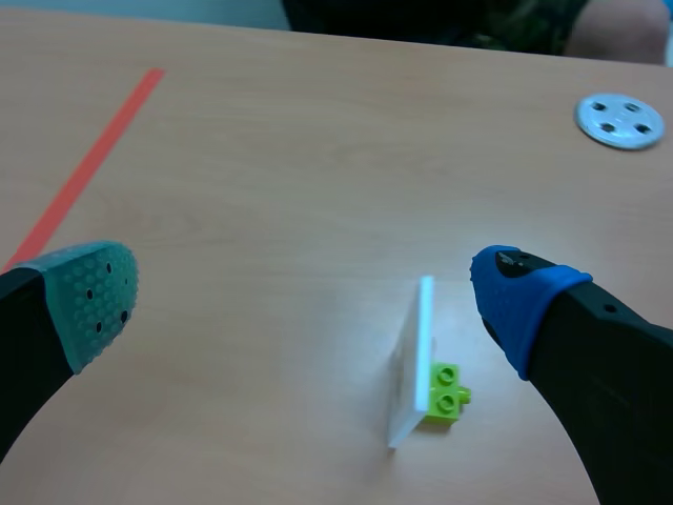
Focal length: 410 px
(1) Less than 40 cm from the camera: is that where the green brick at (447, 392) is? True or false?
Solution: True.
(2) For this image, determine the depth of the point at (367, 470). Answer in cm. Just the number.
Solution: 24.0
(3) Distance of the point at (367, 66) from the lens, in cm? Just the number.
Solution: 45.2
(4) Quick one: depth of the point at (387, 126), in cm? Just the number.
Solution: 39.9
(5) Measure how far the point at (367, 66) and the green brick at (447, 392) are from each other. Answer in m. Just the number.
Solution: 0.355
